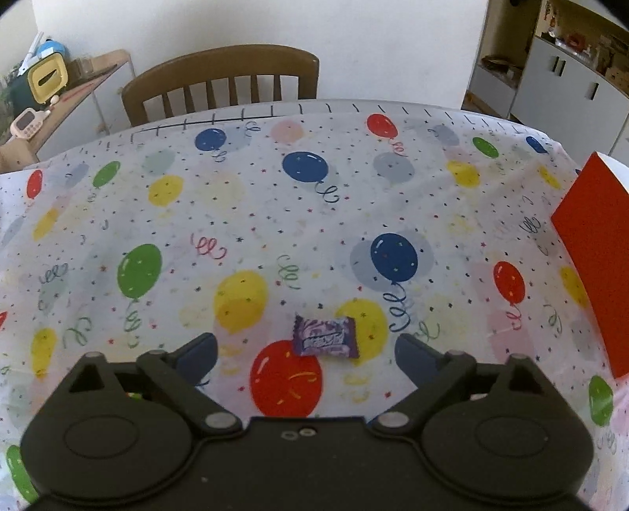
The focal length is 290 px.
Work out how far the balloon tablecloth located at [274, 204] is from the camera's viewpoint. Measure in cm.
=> 24.9 cm
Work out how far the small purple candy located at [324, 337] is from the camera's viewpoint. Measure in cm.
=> 17.4 cm
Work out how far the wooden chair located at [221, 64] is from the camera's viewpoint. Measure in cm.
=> 51.4 cm
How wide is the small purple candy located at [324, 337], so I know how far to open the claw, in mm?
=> 22 mm
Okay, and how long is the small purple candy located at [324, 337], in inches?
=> 1.6 in
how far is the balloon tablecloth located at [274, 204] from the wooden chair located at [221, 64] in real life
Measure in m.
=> 0.502 m
